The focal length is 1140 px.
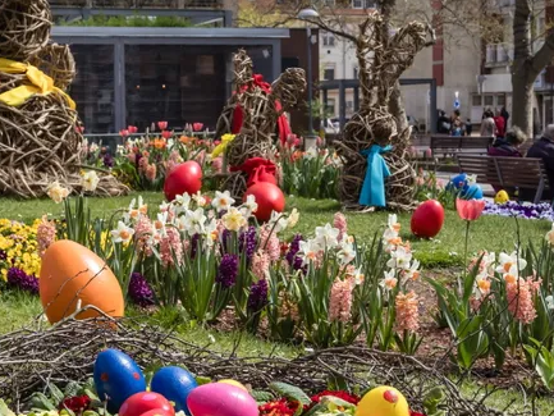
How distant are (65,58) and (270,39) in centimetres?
1302

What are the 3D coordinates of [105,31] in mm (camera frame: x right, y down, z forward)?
(-3567, -3674, 23483)

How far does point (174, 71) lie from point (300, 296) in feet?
62.0

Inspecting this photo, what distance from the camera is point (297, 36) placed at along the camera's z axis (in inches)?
1594

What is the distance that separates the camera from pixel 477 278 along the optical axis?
564 centimetres

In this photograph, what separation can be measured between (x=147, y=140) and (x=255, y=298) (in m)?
11.4

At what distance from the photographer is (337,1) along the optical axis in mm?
30772

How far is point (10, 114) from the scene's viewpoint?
12.4 m

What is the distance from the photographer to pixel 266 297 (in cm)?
614

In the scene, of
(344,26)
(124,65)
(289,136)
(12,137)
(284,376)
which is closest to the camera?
(284,376)

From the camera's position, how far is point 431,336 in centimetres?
652

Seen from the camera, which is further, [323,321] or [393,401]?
[323,321]

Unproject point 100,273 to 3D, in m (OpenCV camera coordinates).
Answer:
(-0.83, 0.31, 5.30)

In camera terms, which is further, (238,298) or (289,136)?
(289,136)

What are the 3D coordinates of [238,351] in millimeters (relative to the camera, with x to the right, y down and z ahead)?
(-190, 703, 5588)

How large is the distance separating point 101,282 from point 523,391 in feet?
6.73

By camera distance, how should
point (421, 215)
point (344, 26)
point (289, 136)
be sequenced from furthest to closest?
point (344, 26) > point (289, 136) > point (421, 215)

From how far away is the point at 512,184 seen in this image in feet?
50.2

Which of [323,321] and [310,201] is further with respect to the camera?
[310,201]

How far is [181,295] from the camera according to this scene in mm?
6433

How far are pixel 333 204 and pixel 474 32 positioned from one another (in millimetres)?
28232

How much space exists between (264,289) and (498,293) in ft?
4.16

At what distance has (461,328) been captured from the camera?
544 centimetres
